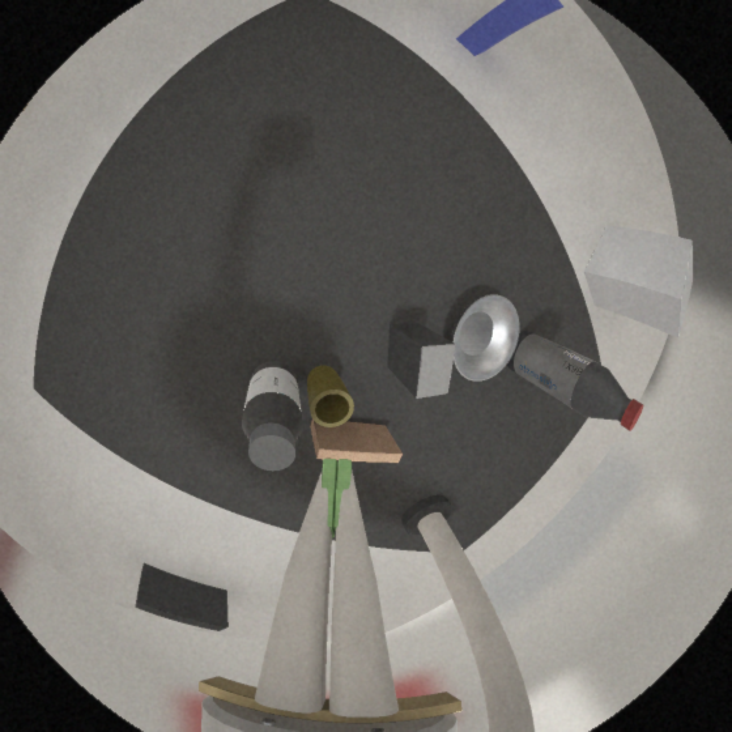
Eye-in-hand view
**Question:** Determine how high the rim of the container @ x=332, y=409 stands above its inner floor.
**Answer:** about 2 inches

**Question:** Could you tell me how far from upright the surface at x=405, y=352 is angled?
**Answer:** about 0 degrees

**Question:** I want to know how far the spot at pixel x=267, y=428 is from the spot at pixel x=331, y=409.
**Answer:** about 3 inches

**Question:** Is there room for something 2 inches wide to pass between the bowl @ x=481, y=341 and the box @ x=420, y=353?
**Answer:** no

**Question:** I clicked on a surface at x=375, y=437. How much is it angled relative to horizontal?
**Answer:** about 90 degrees

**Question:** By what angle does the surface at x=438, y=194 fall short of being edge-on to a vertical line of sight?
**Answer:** about 90 degrees

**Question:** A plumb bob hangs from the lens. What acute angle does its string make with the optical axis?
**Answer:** about 28 degrees

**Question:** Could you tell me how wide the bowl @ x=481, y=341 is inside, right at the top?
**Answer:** about 4 inches

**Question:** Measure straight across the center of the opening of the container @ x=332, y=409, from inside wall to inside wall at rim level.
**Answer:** about 1 inch

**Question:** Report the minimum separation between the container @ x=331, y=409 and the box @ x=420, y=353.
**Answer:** about 2 inches

